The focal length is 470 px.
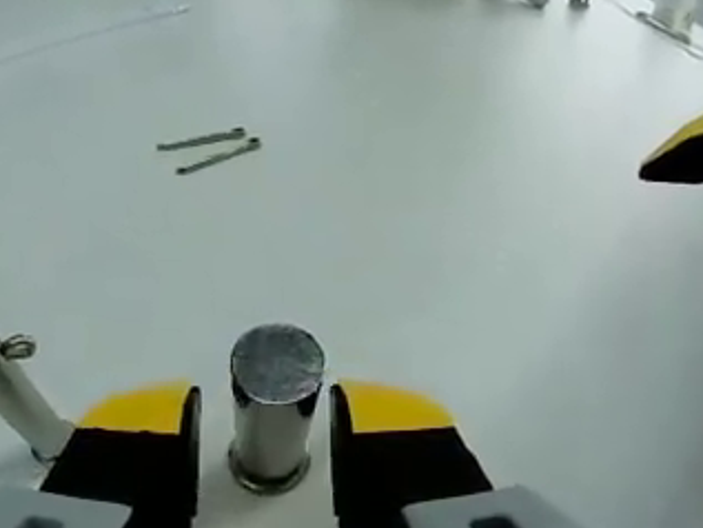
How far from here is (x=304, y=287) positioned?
0.194 metres

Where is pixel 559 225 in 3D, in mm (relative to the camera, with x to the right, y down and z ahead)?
(119, -17, 249)

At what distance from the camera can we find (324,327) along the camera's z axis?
182 mm

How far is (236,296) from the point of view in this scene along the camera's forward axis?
0.184 metres

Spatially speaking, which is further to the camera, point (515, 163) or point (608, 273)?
point (515, 163)

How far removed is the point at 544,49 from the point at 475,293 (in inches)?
16.11

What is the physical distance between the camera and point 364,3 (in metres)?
0.496

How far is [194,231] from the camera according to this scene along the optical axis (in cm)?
20.4

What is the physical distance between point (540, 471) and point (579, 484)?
1.9 cm

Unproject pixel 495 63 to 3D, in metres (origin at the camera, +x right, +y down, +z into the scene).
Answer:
(0.146, -0.184, 0.411)

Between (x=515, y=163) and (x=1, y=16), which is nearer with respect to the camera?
(x=515, y=163)

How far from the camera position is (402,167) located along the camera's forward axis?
0.865 feet

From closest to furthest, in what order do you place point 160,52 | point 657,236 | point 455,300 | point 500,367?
point 500,367 < point 455,300 < point 657,236 < point 160,52

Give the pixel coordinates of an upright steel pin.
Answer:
[276,407]

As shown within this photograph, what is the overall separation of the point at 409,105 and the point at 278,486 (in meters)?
0.267

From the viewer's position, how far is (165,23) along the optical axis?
0.385 m

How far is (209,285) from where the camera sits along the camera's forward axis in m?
0.186

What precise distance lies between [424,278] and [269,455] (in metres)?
0.115
